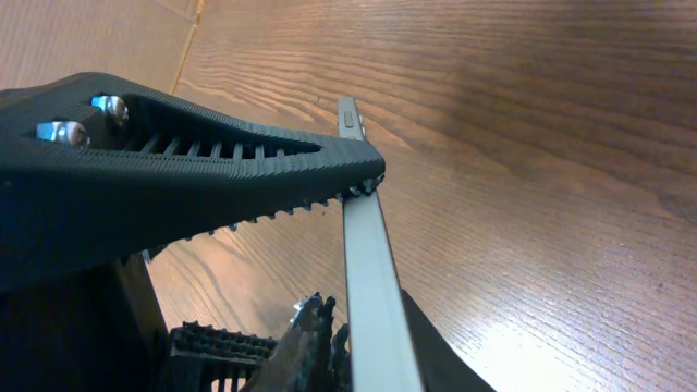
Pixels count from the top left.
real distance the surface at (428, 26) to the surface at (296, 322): 0.30 meters
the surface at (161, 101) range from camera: 0.08 meters
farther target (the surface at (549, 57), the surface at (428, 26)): The surface at (428, 26)
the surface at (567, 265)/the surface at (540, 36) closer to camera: The surface at (567, 265)
